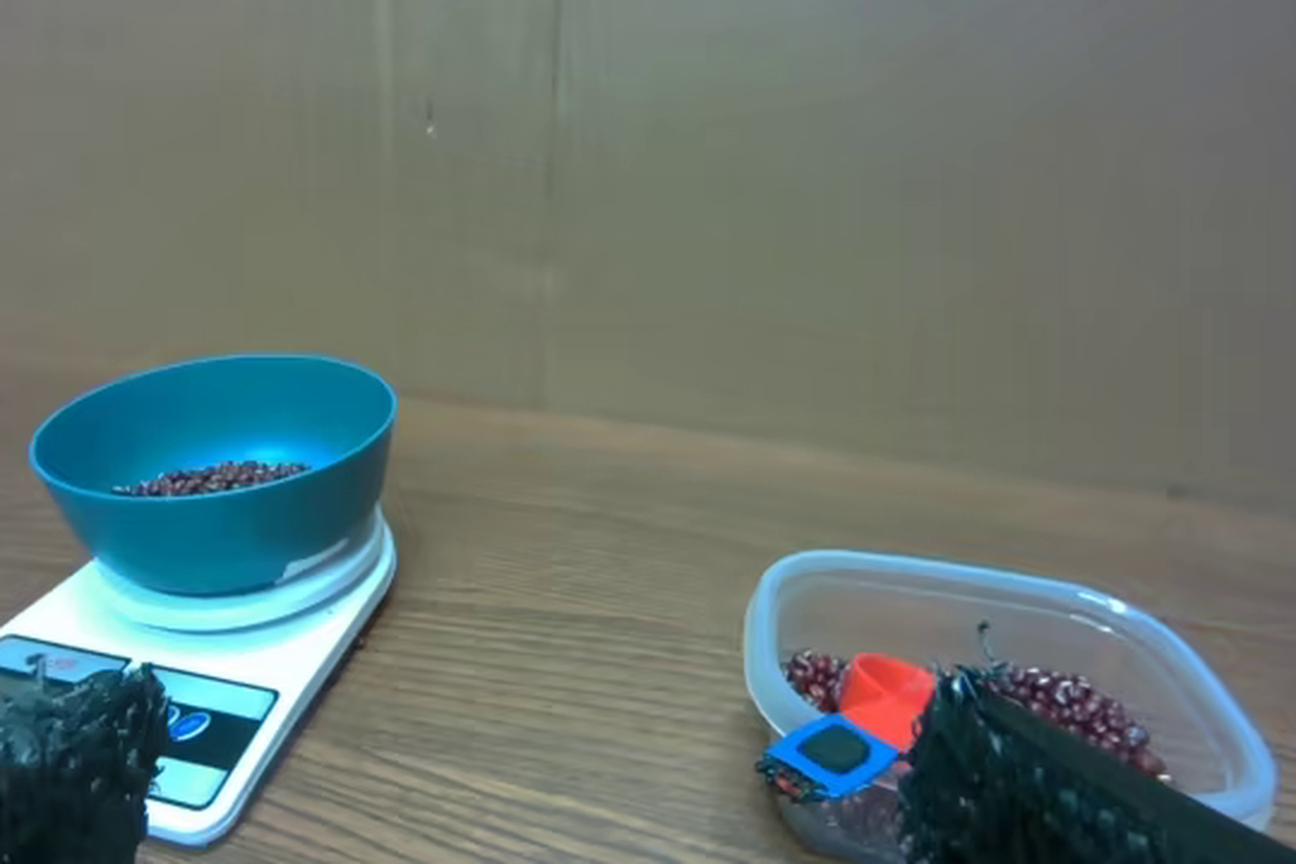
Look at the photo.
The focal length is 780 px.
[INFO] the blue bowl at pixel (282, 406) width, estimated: 0.154 m
